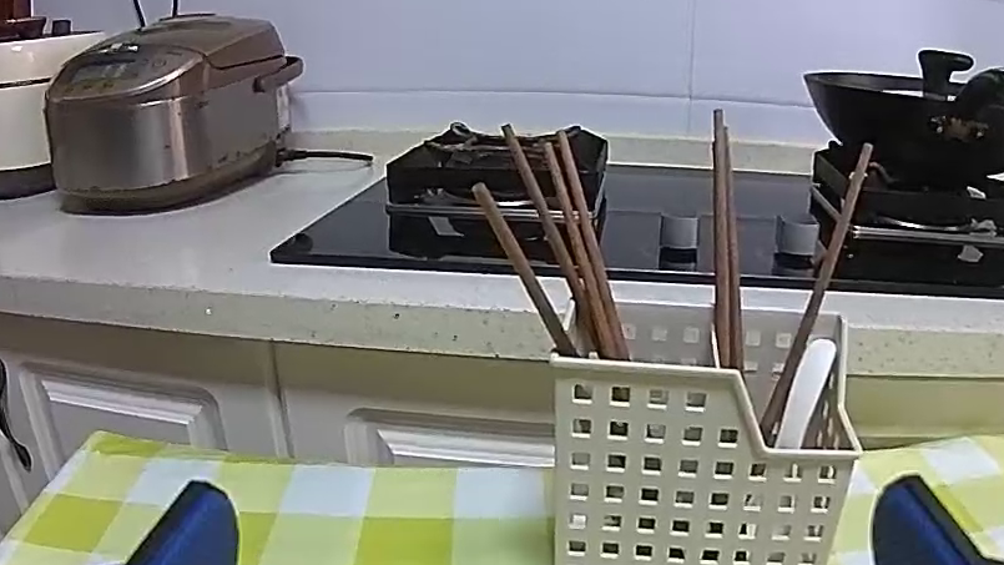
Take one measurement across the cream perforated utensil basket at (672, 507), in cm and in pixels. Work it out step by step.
Real size ≈ 14.3 cm
Edges: (555, 459), (856, 459)
Apparent size = 856 - 555 = 301 px
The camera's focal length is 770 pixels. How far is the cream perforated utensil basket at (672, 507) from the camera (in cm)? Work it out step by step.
Depth = focal length * real size / apparent size = 770 * 14.3 / 301 = 36.6 cm
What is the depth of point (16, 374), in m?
0.65
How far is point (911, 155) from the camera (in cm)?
69.9
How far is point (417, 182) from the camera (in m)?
0.76
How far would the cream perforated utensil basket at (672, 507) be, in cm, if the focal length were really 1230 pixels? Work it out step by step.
Depth = focal length * real size / apparent size = 1230 * 14.3 / 301 = 58.4 cm
